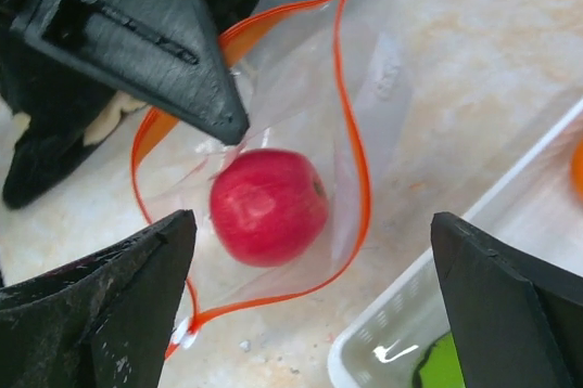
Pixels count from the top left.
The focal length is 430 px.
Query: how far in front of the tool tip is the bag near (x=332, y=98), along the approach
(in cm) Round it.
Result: Around 23 centimetres
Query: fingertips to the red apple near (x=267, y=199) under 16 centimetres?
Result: Yep
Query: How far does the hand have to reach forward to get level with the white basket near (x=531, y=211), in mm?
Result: Around 103 millimetres
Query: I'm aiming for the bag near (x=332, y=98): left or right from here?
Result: Right
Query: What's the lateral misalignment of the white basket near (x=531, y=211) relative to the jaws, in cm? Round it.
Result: Right 17 centimetres
